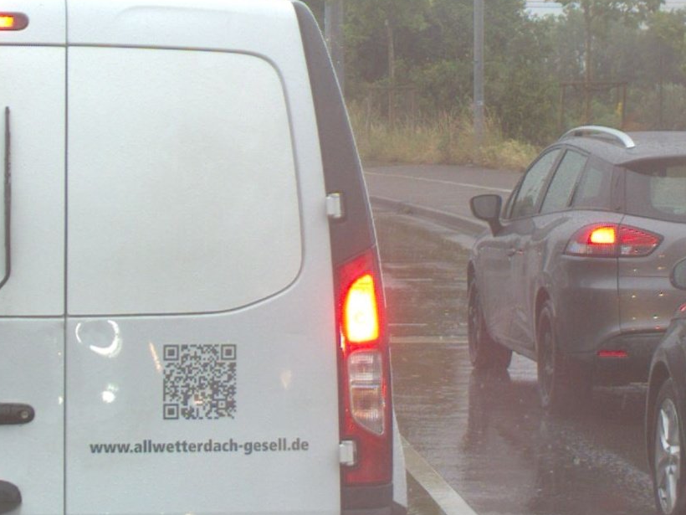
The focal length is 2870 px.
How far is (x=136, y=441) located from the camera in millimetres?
5759

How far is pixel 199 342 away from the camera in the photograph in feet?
19.0

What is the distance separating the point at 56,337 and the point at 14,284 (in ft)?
0.44

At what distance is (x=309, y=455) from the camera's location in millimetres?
5841

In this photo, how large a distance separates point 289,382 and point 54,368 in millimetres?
474

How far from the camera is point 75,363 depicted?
577 cm

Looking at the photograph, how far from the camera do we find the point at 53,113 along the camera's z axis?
578 centimetres

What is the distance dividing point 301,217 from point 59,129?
0.53 meters

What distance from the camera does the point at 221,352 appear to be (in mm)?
5818

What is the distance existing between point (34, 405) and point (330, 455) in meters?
0.61

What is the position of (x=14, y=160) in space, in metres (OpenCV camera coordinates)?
(-0.66, -0.19, 5.73)

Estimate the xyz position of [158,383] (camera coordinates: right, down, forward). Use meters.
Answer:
(-0.37, 0.25, 5.79)

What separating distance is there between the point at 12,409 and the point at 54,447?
118 millimetres

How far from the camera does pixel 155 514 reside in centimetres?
575

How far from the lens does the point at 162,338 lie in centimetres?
579

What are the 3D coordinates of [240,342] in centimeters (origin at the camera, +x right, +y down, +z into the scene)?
(-21, 17, 582)

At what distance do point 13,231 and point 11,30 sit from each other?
413 mm

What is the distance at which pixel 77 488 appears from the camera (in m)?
5.72
